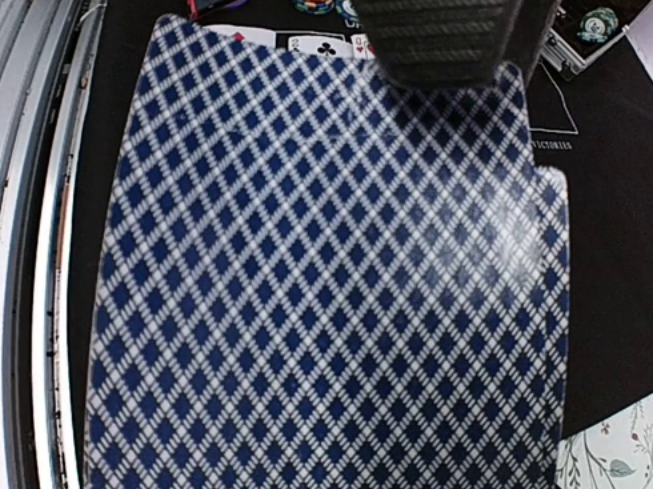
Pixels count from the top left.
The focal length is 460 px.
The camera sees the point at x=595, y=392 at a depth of 0.29 meters.
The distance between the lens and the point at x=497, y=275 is 0.06 meters.
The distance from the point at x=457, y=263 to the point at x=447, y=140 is 0.02 meters.
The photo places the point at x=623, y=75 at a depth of 0.48 meters.
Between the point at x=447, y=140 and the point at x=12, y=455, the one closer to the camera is the point at x=447, y=140.
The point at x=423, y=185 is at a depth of 0.06 meters.
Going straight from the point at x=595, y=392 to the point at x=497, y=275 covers 0.30 meters.
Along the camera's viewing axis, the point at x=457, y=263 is 0.06 meters out.
